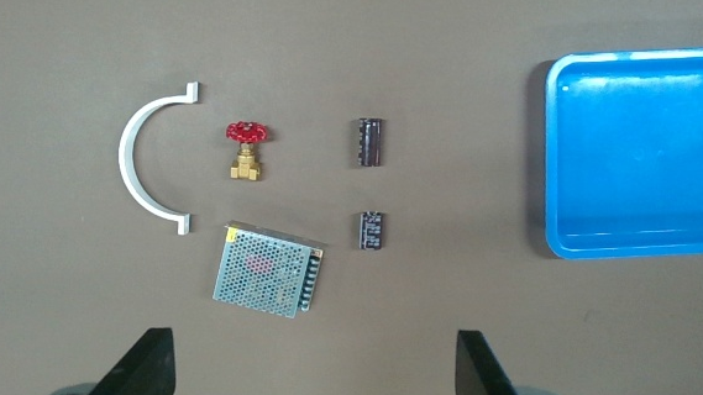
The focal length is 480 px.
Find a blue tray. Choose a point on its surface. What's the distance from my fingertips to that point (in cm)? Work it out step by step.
Where the fingertips would meet: pixel (314, 356), depth ~ 16.4 cm
Blue tray: pixel (641, 121), depth ~ 63.2 cm
Ahead = object depth - fingertip depth = 63.2 - 16.4 = 46.8 cm
Right of the fingertips ~ 40.5 cm
Down from the fingertips ~ -13.4 cm
Total distance = sqrt(ahead**2 + right**2 + down**2) = sqrt(46.8**2 + 40.5**2 + (-13.4)**2) = 63.3 cm
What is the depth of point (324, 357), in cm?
66.8
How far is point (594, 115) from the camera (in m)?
0.631
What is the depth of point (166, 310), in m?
0.662
